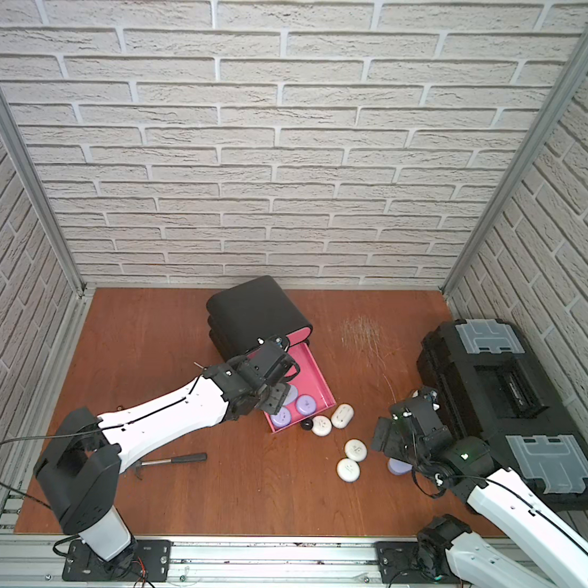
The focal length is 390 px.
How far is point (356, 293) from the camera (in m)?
1.236
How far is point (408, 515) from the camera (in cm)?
81.9
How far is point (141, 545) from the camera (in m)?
0.771
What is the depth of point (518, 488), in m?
0.510
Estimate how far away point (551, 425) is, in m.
0.759
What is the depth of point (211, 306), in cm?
96.9
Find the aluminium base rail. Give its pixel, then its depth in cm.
(288, 578), 74.5 cm
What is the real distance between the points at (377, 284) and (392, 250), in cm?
14.1
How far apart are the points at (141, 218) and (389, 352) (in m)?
0.790
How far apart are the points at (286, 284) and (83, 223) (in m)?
0.631
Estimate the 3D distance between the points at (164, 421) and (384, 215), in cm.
86.2
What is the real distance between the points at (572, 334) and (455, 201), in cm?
43.8
